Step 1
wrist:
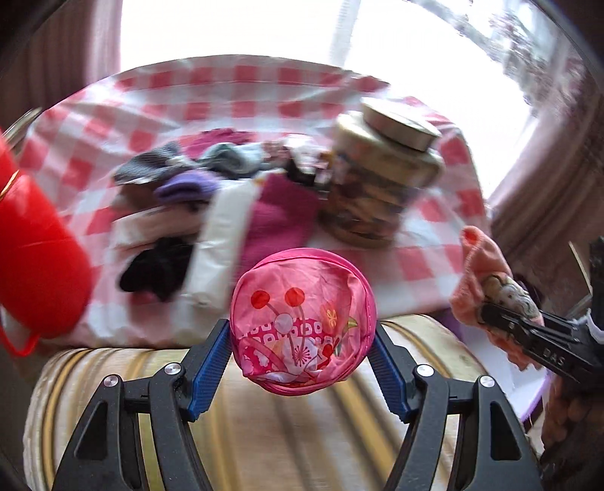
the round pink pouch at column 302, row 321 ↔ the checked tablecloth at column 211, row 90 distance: 59 centimetres.
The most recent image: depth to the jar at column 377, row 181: 23 centimetres.
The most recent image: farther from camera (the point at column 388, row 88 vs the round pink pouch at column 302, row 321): The point at column 388, row 88.
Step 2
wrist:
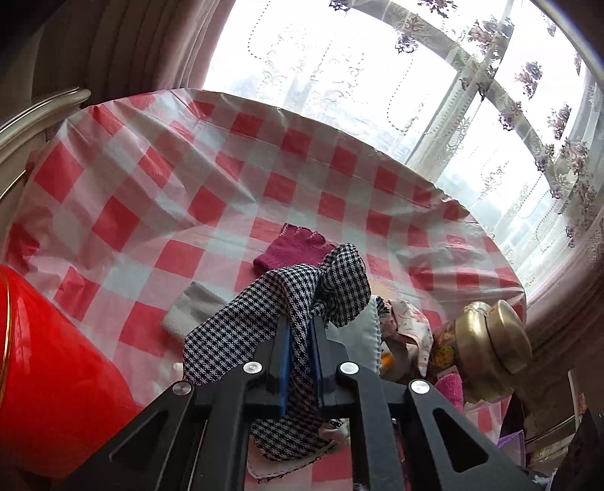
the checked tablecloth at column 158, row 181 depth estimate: 28 centimetres.
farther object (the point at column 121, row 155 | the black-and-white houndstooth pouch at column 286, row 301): The point at column 121, row 155.
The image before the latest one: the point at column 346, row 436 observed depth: 11 centimetres.
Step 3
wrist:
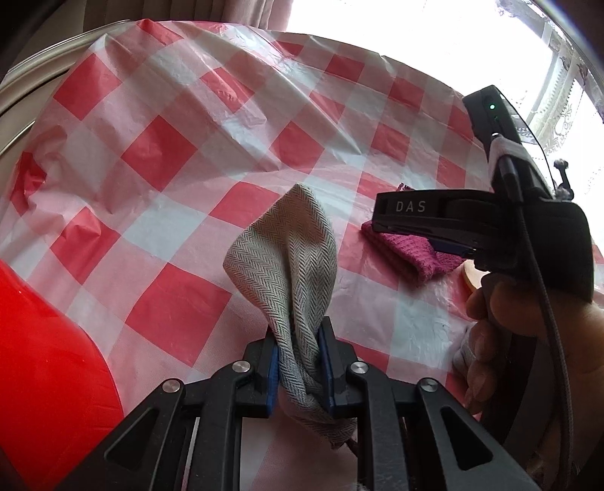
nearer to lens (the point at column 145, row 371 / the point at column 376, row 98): The point at column 145, row 371.
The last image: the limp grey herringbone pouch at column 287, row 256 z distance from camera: 12 centimetres.
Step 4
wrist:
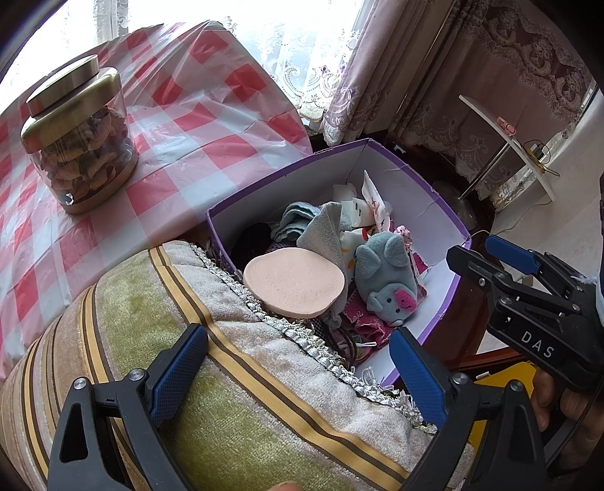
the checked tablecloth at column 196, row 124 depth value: 29 centimetres.
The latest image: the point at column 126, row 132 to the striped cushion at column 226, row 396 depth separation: 12 centimetres.
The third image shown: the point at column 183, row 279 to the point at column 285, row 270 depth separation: 3 centimetres.
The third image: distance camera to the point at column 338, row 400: 7 centimetres.
